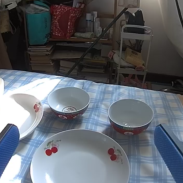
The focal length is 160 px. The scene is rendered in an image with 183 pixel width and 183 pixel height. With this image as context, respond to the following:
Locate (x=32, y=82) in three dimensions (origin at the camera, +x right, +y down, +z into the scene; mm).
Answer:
(-222, -33, 579)

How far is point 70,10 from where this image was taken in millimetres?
1002

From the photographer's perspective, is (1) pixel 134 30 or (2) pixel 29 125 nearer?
(2) pixel 29 125

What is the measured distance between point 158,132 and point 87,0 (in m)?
1.27

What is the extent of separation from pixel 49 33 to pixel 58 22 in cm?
11.7

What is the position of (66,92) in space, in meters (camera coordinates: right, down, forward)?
(-0.075, 0.002, 0.468)

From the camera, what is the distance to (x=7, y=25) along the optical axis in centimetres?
106.7

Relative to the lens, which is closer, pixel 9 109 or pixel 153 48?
pixel 9 109

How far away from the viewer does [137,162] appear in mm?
308

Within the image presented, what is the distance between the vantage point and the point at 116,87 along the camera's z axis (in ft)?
1.89

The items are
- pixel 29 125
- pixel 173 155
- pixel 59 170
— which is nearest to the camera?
pixel 173 155

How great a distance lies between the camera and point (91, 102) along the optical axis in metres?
0.49

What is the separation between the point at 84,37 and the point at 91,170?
0.99 meters

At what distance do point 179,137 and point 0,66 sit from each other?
1.29 m

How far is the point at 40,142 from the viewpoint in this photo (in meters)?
0.35

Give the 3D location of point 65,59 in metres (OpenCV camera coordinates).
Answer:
(-0.199, -0.246, 1.209)

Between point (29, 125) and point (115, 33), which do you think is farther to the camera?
point (115, 33)

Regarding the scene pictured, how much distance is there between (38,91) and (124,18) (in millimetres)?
822

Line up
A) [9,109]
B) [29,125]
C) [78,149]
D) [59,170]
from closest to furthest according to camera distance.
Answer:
[59,170] → [78,149] → [29,125] → [9,109]

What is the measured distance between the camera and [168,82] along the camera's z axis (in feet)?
4.72

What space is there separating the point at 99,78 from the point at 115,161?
986mm

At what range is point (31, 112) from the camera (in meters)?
0.42

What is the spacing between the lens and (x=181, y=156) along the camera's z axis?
0.07m
